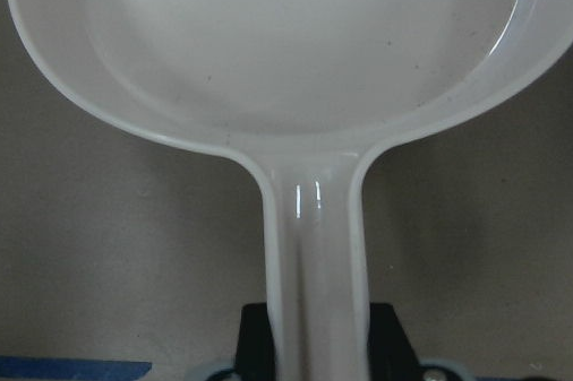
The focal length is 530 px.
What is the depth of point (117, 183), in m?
0.246
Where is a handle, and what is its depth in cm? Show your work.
Pixel: (311, 195)
Opposite edges: (267, 290), (365, 285)
Span in pixels = √((365 - 267)² + (290 - 285)²) = 98 px
Actual span ≈ 2.8 cm
Distance from the camera = focal length × actual span / span in pixels = 530 × 2.8 / 98 = 15.1 cm
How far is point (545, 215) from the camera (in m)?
0.229
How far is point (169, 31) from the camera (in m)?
0.220
